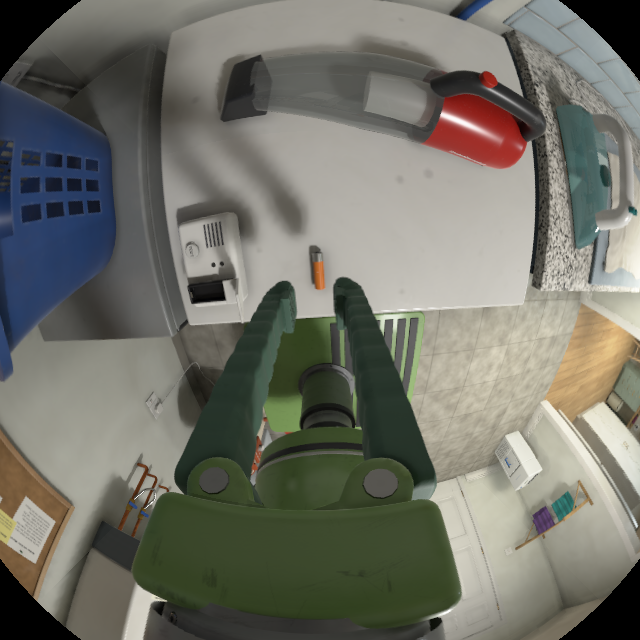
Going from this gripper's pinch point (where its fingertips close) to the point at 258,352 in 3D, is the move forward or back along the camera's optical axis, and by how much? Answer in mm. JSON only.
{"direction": "back", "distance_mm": 106}

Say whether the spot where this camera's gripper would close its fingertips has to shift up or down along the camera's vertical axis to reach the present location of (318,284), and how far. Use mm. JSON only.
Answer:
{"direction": "up", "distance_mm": 28}

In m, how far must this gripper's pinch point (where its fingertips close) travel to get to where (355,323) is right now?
0.091

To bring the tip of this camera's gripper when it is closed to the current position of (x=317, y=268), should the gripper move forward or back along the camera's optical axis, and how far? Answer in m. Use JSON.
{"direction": "forward", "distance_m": 0.071}

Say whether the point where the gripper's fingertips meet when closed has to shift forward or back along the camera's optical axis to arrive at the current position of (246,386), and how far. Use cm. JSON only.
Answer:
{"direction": "back", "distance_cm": 13.4}

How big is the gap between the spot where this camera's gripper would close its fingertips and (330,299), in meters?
0.105

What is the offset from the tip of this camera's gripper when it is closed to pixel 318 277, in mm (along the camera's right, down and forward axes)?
(3, -36, 75)

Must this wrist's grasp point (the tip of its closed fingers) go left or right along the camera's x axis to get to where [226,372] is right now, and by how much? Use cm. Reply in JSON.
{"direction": "left", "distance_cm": 4.0}

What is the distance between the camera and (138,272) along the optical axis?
1.028 ft

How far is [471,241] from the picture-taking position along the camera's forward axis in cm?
29.5

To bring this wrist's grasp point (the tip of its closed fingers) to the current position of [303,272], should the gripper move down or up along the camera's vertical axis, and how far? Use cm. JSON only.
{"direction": "up", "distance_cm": 4.5}

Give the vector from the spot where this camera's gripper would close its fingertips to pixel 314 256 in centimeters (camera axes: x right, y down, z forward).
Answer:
(-0.2, -6.2, 6.5)

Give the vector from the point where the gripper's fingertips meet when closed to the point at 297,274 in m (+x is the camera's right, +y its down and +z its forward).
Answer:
(-0.025, -0.043, 0.088)

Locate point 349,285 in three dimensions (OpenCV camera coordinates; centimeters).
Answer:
(2.7, -3.1, 21.5)

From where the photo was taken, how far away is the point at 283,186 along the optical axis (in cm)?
27.1

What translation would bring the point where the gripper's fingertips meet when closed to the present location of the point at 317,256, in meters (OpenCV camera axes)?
(0.002, -0.061, 0.063)

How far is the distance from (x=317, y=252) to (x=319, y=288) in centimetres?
4.7

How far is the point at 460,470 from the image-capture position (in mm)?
2091
